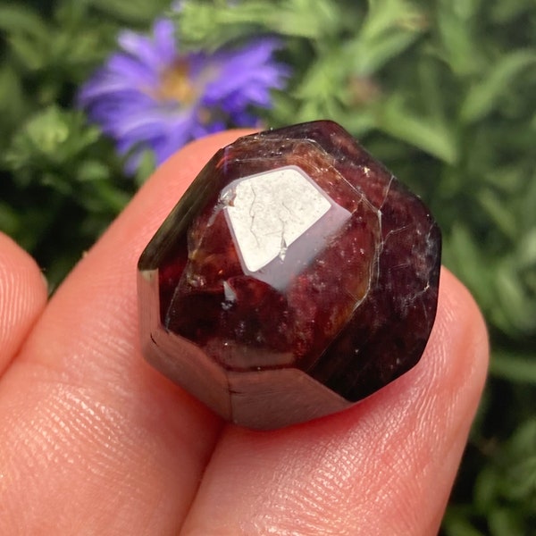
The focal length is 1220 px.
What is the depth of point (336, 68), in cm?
15.7
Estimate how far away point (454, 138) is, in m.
0.156
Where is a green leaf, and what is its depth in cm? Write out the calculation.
Position in the image: (417, 130)
Opposite edges: (381, 109), (457, 154)
Apparent size = √((457 − 381)² + (154 − 109)²) = 88 px
Physical size ≈ 1.1 cm
Depth = focal length × physical size / apparent size = 1220 × 1.1 / 88 = 15.2 cm
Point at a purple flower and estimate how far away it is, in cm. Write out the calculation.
Position in the image: (177, 91)
Opposite edges: (80, 105), (288, 71)
Apparent size = √((288 − 80)² + (105 − 71)²) = 211 px
Physical size ≈ 2.8 cm
Depth = focal length × physical size / apparent size = 1220 × 2.8 / 211 = 16.2 cm
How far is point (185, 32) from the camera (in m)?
0.156
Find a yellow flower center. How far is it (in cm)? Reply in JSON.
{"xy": [177, 84], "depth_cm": 16.4}
